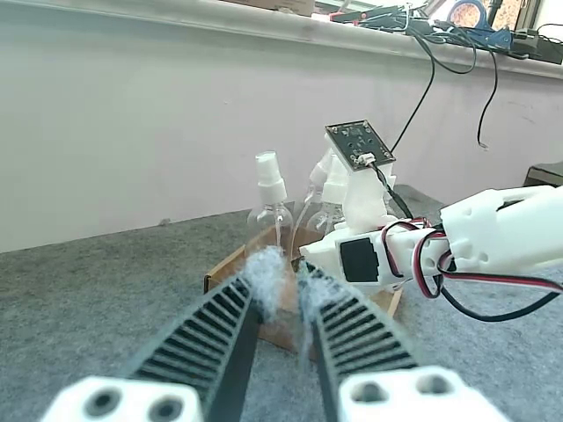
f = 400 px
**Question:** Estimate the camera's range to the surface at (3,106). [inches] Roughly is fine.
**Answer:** 15 in

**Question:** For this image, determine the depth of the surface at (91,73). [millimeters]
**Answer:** 404 mm

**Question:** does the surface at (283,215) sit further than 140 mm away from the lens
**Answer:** Yes

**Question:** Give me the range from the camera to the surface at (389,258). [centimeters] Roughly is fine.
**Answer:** 22 cm

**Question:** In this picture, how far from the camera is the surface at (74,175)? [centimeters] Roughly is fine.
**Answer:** 43 cm

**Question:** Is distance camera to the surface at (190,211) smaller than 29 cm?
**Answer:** No

